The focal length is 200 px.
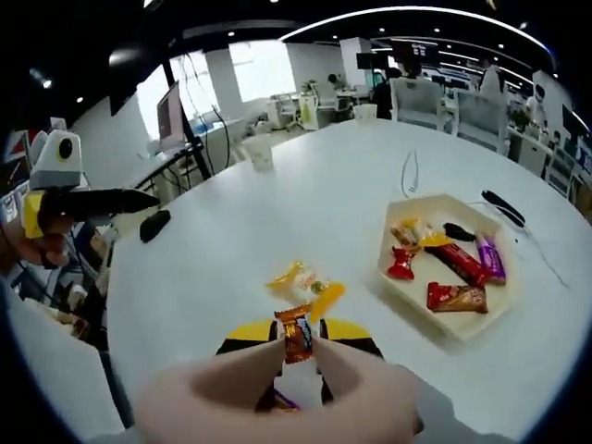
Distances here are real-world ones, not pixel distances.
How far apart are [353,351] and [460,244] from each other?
0.762 ft

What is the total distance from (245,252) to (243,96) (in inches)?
191.15

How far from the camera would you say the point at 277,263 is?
24.4cm

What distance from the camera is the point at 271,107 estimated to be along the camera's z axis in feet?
12.46

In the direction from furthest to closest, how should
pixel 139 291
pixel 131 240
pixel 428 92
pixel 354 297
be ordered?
pixel 428 92 > pixel 131 240 > pixel 139 291 > pixel 354 297

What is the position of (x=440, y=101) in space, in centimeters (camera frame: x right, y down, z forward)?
(116.2, -105.0, 101.9)

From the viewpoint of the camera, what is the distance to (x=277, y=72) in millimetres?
3821

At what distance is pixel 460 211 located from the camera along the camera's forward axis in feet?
0.71

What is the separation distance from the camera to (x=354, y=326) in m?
0.09

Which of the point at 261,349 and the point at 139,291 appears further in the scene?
the point at 139,291

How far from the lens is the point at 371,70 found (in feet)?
8.30

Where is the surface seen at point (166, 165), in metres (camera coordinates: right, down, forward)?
(-0.423, -0.205, 0.495)

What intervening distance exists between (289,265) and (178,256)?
203 millimetres

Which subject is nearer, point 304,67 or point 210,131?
point 210,131

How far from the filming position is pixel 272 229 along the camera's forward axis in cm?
29.6

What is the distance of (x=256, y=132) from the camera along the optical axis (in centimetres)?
396.6

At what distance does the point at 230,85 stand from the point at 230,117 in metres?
0.81
